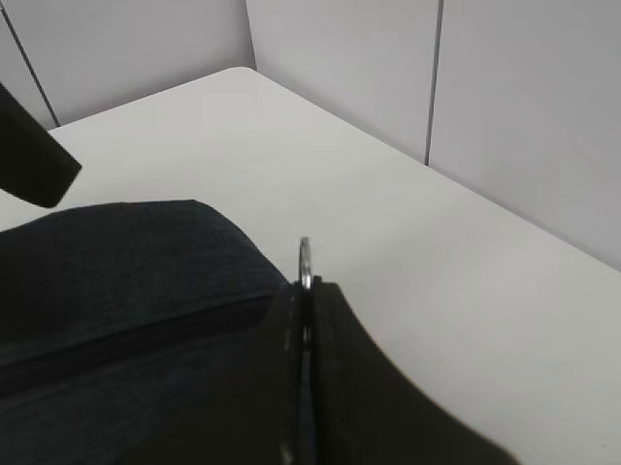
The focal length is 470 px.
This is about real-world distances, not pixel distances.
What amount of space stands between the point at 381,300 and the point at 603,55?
237 millimetres

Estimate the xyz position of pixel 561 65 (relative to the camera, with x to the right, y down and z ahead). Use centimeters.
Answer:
(18.8, -11.3, 36.3)

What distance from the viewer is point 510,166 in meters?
0.446

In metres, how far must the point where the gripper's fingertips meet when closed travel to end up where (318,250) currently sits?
0.317

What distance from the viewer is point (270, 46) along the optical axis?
753 mm

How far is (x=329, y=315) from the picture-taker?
97mm

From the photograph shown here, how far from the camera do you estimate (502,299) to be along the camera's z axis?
374 mm

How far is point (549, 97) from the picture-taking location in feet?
1.256

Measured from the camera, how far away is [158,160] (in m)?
0.599

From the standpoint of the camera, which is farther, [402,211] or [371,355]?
[402,211]

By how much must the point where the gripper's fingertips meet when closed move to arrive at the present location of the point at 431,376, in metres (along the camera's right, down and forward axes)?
(0.081, 0.084, 0.202)

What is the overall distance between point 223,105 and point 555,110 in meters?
0.467

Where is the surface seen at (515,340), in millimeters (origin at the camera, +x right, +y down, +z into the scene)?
(145, 90, 343)

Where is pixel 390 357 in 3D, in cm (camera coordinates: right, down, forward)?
(5.5, 10.2, 33.9)

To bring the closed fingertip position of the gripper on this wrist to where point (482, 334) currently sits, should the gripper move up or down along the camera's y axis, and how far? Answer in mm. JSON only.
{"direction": "down", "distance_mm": 62}

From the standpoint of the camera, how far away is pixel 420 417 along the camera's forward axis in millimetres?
65

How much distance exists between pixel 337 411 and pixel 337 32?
576 millimetres

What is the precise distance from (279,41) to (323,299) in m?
0.678

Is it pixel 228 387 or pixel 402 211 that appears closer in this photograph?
pixel 228 387

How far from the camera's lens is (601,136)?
36.2cm

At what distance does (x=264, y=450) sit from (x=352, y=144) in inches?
21.27

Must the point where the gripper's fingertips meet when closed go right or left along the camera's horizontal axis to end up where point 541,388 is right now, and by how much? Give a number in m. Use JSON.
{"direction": "right", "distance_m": 0.150}

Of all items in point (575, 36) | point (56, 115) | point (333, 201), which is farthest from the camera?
point (56, 115)

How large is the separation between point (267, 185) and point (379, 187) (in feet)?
0.409

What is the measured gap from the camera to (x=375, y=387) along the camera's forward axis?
7.3cm

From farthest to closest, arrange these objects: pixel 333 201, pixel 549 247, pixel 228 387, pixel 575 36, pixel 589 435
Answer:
1. pixel 333 201
2. pixel 549 247
3. pixel 575 36
4. pixel 589 435
5. pixel 228 387

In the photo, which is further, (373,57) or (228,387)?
(373,57)
